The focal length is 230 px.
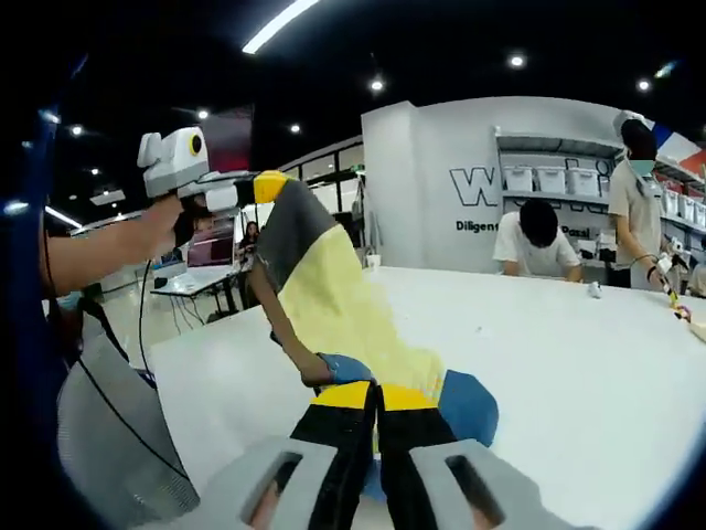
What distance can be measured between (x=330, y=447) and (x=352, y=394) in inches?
1.62

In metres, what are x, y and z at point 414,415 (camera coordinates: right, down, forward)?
(0.019, 0.054, 0.079)

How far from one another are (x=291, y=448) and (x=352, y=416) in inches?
1.11

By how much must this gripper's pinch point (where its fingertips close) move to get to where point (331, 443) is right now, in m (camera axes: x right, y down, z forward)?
(-0.022, -0.004, -0.069)

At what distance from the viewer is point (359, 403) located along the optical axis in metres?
0.087

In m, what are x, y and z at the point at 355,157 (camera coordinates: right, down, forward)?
(-0.137, -1.590, 2.794)

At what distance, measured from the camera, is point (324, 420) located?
73mm

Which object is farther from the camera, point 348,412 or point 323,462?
point 348,412

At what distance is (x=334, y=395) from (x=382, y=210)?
2844 millimetres

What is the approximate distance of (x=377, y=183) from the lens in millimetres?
2748

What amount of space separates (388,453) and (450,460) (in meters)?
0.020

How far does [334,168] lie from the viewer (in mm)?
2953

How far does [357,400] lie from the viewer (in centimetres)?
9.0

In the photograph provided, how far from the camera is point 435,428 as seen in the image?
0.227 ft

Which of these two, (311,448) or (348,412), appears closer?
(311,448)

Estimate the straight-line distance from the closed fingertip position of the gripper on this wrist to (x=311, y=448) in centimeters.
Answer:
7.9

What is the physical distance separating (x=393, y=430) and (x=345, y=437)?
1.9 cm

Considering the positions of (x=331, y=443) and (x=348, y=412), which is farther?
(x=348, y=412)

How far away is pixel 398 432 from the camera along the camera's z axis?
0.229 feet

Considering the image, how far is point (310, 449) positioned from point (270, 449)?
13 mm

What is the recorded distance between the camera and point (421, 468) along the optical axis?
0.157 feet

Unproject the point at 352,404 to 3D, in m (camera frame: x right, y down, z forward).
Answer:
(-0.006, 0.052, 0.086)

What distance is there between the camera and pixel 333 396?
9.3cm
